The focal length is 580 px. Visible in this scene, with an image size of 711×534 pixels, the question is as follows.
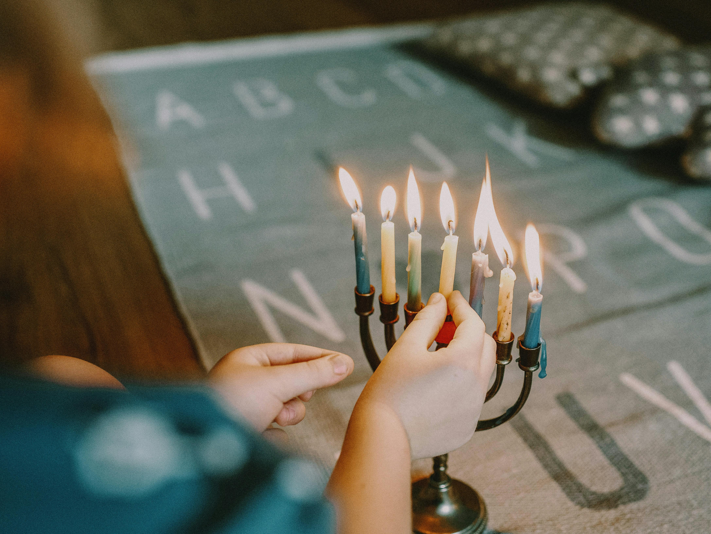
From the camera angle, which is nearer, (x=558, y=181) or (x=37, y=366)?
(x=37, y=366)

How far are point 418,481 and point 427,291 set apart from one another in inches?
12.8

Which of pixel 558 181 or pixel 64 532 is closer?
pixel 64 532

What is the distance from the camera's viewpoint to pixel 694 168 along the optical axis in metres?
1.06

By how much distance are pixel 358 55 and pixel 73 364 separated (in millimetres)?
1428

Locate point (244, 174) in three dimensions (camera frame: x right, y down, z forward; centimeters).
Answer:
(-22, -18, 113)

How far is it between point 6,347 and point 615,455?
76 centimetres

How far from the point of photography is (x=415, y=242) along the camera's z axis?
1.39 feet

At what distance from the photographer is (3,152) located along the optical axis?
1.22 metres

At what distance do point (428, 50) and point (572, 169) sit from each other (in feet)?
2.15

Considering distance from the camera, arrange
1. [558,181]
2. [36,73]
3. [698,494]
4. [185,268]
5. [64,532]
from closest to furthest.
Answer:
[64,532], [698,494], [185,268], [558,181], [36,73]

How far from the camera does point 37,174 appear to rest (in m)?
1.14

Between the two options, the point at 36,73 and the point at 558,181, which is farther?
the point at 36,73

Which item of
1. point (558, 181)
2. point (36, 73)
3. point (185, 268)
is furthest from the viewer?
point (36, 73)

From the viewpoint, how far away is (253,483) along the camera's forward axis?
24 centimetres

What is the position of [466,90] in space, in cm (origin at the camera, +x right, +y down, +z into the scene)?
(28, -44, 147)

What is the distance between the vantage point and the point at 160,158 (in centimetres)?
117

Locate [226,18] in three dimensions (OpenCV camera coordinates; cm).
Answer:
(-46, -89, 206)

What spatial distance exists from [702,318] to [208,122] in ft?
3.38

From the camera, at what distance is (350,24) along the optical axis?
197 centimetres

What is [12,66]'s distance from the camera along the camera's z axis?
65.9 inches

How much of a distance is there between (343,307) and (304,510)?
1.91 ft

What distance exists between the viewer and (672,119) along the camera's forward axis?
3.60ft
